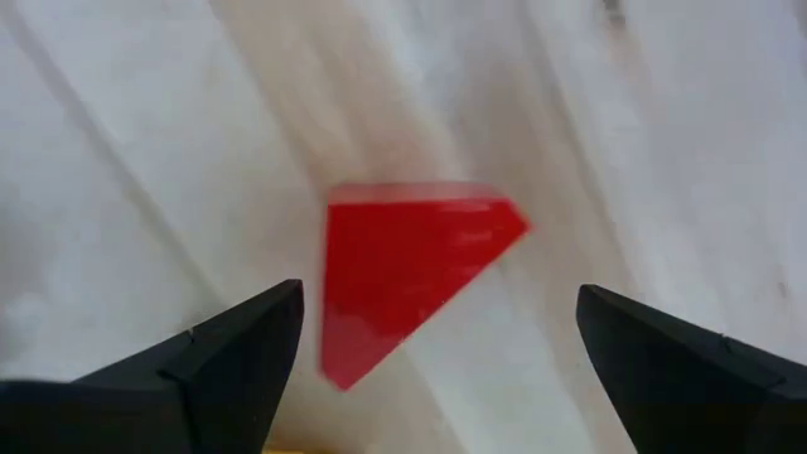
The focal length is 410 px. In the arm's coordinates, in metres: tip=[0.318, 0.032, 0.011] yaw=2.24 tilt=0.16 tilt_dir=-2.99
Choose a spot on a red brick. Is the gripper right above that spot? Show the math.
Red brick: at (404, 270)
Going straight down, the gripper lands at: (443, 297)
Error right in the image ≈ -0.010 m
Error up in the image ≈ 0.009 m
Image right, in the arm's axes = (cos(yaw), sin(yaw)) = (cos(2.24), sin(2.24)) = (-0.620, 0.784)
Image up, in the arm's axes = (-sin(yaw), cos(yaw)) = (-0.784, -0.620)
Move = error right * image right + error up * image up = -0.010 * (-0.620, 0.784) + 0.009 * (-0.784, -0.620) = (-0.001, -0.013) m
New position = tip + move = (0.318, 0.032) + (-0.001, -0.013) = (0.317, 0.019) m
Length of the move = sqrt((-0.001)^2 + (-0.013)^2) = 0.013 m
Lined up (within 0.02 m)? 0.013 < 0.02, so yes
